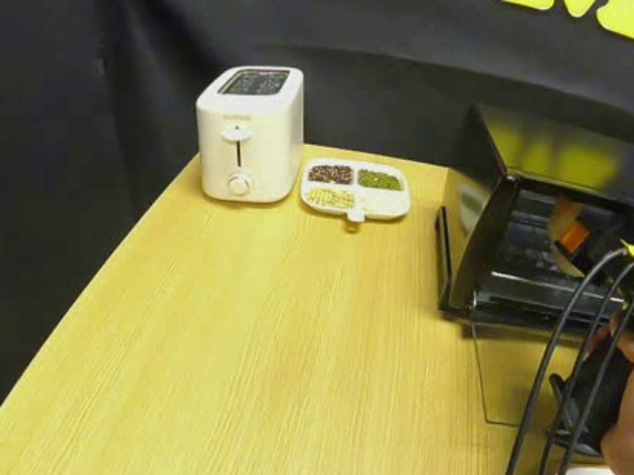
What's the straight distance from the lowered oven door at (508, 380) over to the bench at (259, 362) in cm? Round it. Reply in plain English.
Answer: I'd say 25 centimetres.
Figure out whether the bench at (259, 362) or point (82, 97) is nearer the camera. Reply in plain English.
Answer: It looks like the bench at (259, 362) is nearer.
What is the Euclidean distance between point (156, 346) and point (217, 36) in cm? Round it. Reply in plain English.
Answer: About 67 centimetres apart.
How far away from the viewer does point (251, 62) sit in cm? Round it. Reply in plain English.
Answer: Estimated at 86 centimetres.
